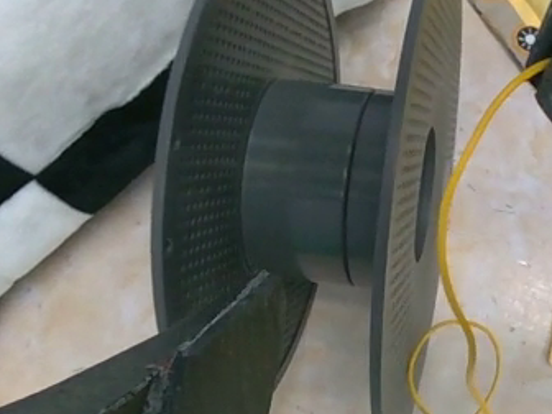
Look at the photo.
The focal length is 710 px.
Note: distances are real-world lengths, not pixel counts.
Question: Any idea how far point (317, 143) is from point (191, 140)?
Answer: approximately 0.047 m

Question: For this image, determine the depth of point (216, 350).
Answer: approximately 0.112 m

Question: is point (317, 143) further away than 0.15 m from cam
(yes/no)
Answer: yes

Question: Determine whether point (48, 96) or point (17, 293) is closer to the camera.
Answer: point (48, 96)

